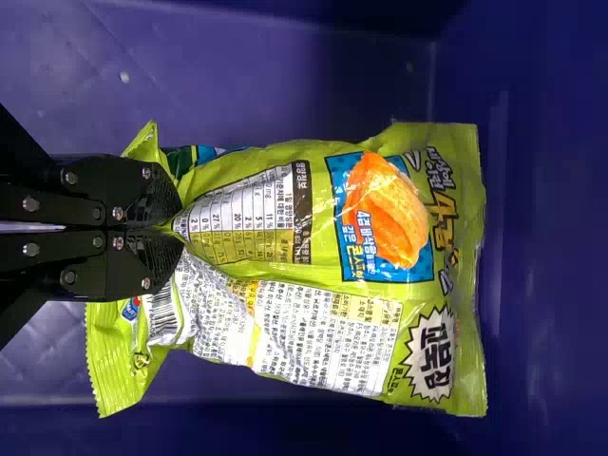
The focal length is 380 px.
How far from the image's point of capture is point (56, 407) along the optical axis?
222mm

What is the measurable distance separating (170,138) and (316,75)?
0.104 m

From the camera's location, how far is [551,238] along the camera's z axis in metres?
0.186

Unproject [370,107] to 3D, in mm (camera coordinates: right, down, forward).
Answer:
(42, -81, 256)

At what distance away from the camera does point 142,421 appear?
218 mm

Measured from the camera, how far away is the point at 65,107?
220 mm

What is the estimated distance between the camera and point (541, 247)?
0.628ft

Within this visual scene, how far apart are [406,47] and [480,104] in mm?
67

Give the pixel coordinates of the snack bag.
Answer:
(313, 265)

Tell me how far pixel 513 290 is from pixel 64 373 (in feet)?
0.884

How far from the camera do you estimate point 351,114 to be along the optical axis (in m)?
0.253

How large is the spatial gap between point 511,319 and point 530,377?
0.031 meters

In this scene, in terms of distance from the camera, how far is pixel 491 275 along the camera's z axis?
0.224 m

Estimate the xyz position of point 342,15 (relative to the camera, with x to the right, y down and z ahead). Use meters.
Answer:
(0.023, -0.140, 0.247)

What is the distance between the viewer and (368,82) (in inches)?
10.11
